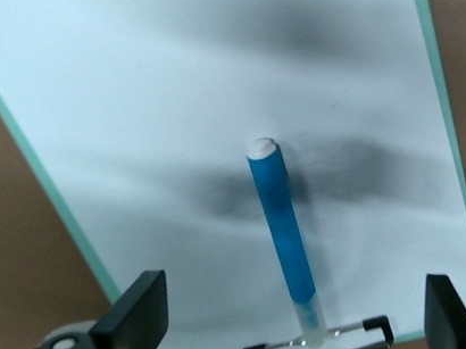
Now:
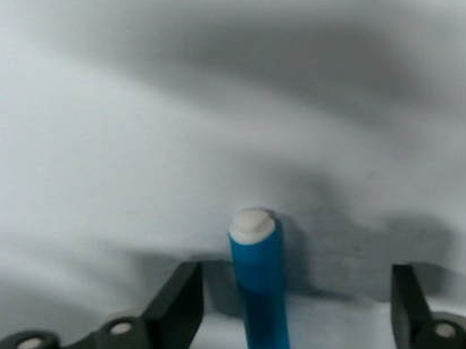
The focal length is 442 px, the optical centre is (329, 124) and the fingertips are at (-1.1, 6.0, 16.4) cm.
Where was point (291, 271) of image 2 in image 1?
[292, 178]
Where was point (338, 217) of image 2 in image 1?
[316, 138]
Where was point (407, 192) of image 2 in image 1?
[359, 116]
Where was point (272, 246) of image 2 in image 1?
[276, 161]
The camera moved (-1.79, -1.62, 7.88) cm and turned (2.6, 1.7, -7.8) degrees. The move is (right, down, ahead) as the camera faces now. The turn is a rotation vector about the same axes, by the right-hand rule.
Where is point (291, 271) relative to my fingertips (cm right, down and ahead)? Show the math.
Same point in image 1: (292, 178)
Lens distortion: small
With the camera's turn undone = (292, 178) rotated by (-2.6, -1.7, 7.8) degrees = (270, 192)
Shift in y = 192 - 271 = -79 px
Pixels from centre = 192 - 124 = 68 px
Depth = (focal length · move down - pixels from centre · move ahead) / shift = (442 · (-1.62) - 68 · 7.88) / (-79) = (-716.04 - 535.84) / (-79) = -1251.88 / (-79) = 15.8 cm
Right of the camera = (x - centre x) · depth / focal length = (291 - 329) · 15.8 / 442 = -1.4 cm
Down from the camera = (y - centre y) · depth / focal length = (271 - 124) · 15.8 / 442 = 5.3 cm
From the fingertips = (right, down, depth) - fingertips = (-1.4, 5.3, 15.8) - (-1.1, 6.0, 16.4) = (-0.3, -0.7, -0.6) cm
Is that point where the fingertips would close? yes
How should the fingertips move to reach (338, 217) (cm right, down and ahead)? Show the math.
Same point in image 1: (316, 138)
Lens distortion: small
With the camera's turn undone = (316, 138) rotated by (-2.6, -1.7, 7.8) degrees = (300, 155)
Shift in y = 155 - 217 = -62 px
Pixels from centre = 155 - 124 = 31 px
Depth = (focal length · move down - pixels from centre · move ahead) / shift = (442 · (-1.62) - 31 · 7.88) / (-62) = (-716.04 - 244.28) / (-62) = -960.32 / (-62) = 15.5 cm
Right of the camera = (x - centre x) · depth / focal length = (338 - 329) · 15.5 / 442 = 0.3 cm
Down from the camera = (y - centre y) · depth / focal length = (217 - 124) · 15.5 / 442 = 3.3 cm
From the fingertips = (right, down, depth) - fingertips = (0.3, 3.3, 15.5) - (-1.1, 6.0, 16.4) = (1.4, -2.7, -0.9) cm
Is that point where the fingertips would close? no
